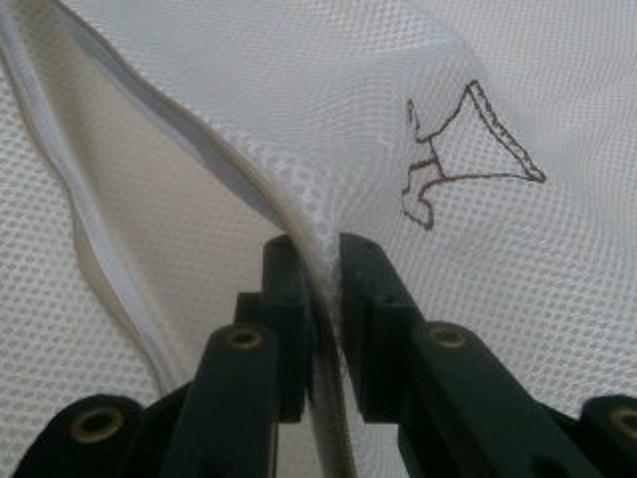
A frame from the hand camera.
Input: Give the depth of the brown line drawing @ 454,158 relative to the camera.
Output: 0.213 meters from the camera.
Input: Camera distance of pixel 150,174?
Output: It's 0.178 meters away.
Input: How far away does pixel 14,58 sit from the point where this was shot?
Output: About 0.168 meters from the camera.
